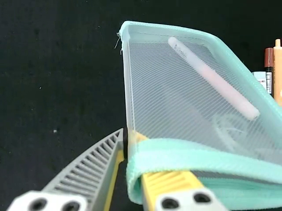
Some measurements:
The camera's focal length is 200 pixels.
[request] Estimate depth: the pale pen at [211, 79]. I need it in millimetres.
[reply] 204 mm
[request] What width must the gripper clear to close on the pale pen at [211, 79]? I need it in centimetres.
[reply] 1.4 cm
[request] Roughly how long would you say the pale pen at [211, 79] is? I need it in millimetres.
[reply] 123 mm
